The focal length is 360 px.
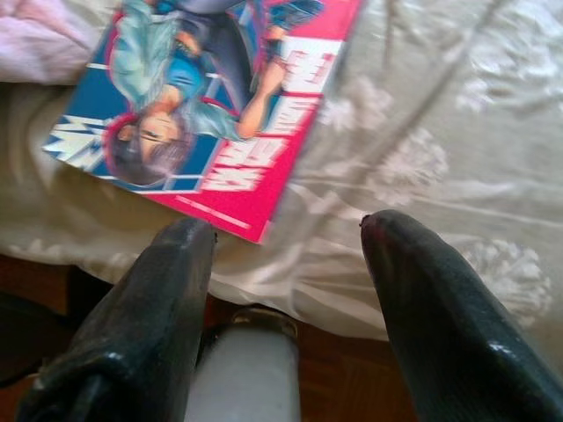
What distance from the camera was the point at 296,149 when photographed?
237 mm

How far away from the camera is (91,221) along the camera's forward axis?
0.809 feet

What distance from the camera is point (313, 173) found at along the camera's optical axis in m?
0.248

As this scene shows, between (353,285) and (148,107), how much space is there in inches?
7.40

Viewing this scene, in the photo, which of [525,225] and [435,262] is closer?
[435,262]

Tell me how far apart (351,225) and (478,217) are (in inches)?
3.64

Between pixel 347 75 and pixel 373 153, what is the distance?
0.059 meters

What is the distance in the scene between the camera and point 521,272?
25.2cm

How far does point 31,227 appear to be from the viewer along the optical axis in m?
0.255

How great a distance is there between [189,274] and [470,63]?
272mm

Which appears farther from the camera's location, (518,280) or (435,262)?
(518,280)

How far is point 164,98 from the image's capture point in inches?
9.14

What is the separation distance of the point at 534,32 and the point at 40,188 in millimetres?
376

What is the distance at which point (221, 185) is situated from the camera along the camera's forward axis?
0.765 ft

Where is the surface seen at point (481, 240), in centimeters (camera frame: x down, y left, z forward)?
(2.4, -14.4, 25.1)

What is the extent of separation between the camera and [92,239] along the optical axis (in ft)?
0.824

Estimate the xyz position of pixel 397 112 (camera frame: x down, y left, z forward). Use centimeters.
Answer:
(-6.8, -8.4, 25.2)

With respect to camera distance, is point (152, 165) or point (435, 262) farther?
point (152, 165)

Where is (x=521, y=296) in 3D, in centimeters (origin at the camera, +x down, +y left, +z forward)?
(6.5, -17.5, 25.4)

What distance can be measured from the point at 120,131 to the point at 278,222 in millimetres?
121

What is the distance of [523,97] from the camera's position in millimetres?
258
